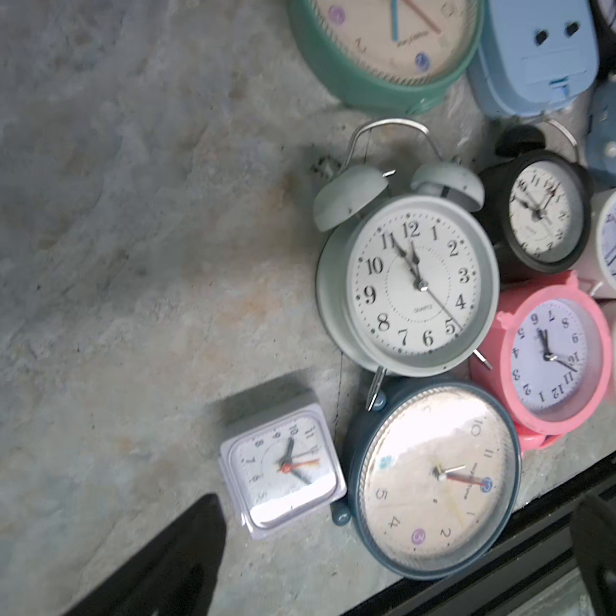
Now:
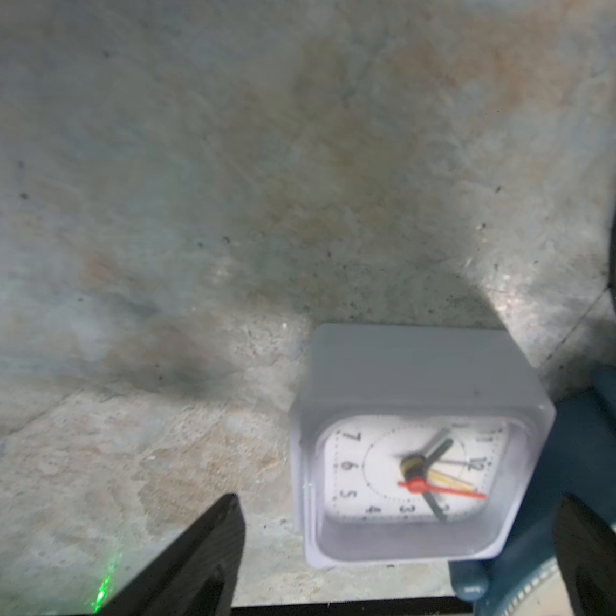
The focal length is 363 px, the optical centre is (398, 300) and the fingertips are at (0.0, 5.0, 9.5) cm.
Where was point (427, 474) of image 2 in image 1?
[291, 462]
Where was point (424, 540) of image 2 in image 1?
[307, 499]
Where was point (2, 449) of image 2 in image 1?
[80, 580]
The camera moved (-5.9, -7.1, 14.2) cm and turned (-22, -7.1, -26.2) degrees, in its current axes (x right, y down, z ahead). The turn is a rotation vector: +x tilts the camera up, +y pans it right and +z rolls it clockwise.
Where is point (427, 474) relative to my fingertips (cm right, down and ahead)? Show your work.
Same point in image 1: (291, 462)
Lens distortion: small
Corrected for the turn = (291, 462) rotated by (22, 7.1, 26.2) degrees = (318, 268)
Shift in y = 268 - 474 = -206 px
Pixels from centre = 268 - 300 = -32 px
Depth = (focal length · move down - pixels from centre · move ahead) / shift = (363 · (-7.1) - (-32) · 14.2) / (-206) = (-2577.3 - (-454.4)) / (-206) = -2122.9 / (-206) = 10.3 cm
Right of the camera ≈ 0.8 cm
Down from the camera ≈ 4.6 cm
From the fingertips = (right, down, depth) - fingertips = (0.8, 4.6, 10.3) - (0.0, 5.0, 9.5) = (0.8, -0.4, 0.8) cm
Between the fingers? maybe
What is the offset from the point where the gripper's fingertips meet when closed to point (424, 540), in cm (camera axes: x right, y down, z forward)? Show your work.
Same point in image 1: (307, 499)
Lens distortion: small
Corrected for the turn = (307, 499) rotated by (22, 7.1, 26.2) degrees = (320, 302)
Shift in y = 302 - 540 = -238 px
Pixels from centre = 302 - 300 = 2 px
Depth = (focal length · move down - pixels from centre · move ahead) / shift = (363 · (-7.1) - 2 · 14.2) / (-238) = (-2577.3 - 28.4) / (-238) = -2605.7 / (-238) = 10.9 cm
Right of the camera ≈ 0.8 cm
Down from the camera ≈ 6.7 cm
From the fingertips = (right, down, depth) - fingertips = (0.8, 6.7, 10.9) - (0.0, 5.0, 9.5) = (0.8, 1.7, 1.4) cm
Between the fingers? no
